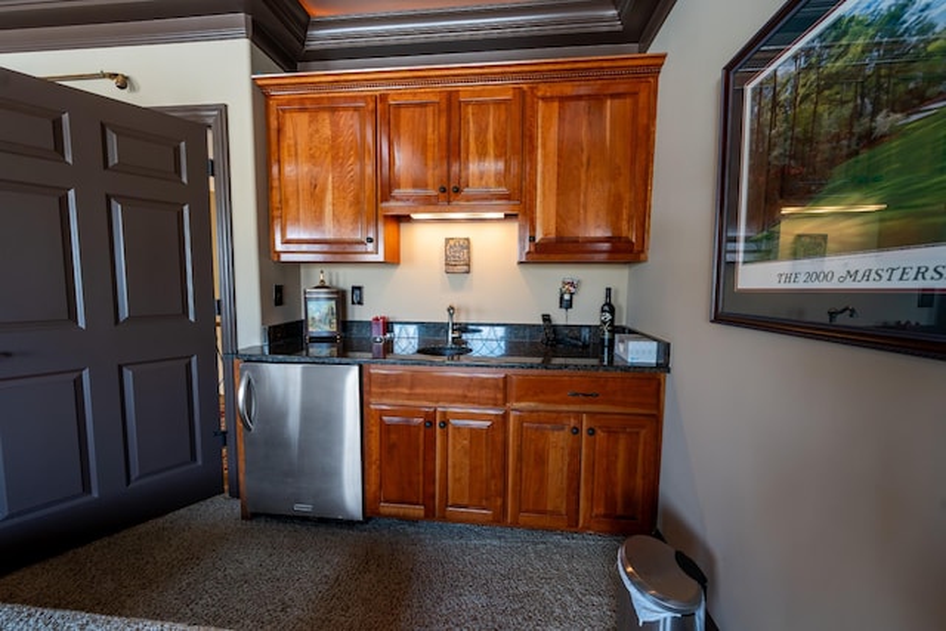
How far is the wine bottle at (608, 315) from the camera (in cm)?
225.8
